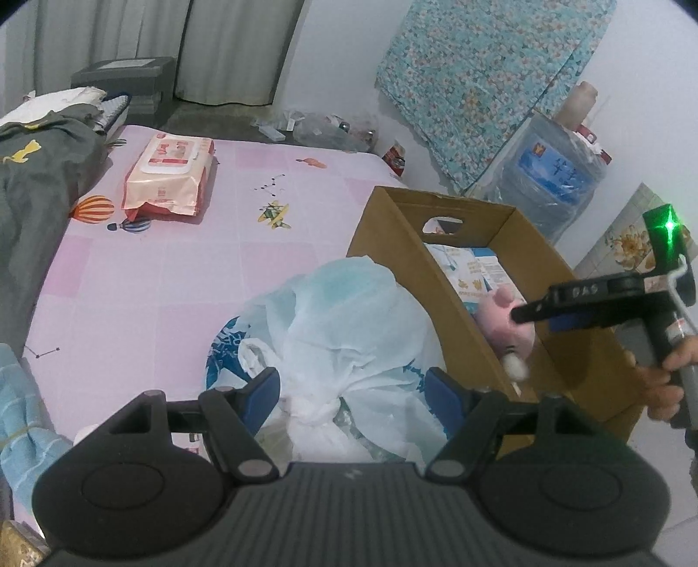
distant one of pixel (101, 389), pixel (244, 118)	pixel (244, 118)
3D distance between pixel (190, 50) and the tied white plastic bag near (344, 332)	236.9 cm
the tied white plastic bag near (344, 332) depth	22.6 cm
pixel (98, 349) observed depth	23.6 cm
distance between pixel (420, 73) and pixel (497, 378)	174.5 cm
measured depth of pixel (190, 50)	151.4 cm
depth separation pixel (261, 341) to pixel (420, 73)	118.0 cm
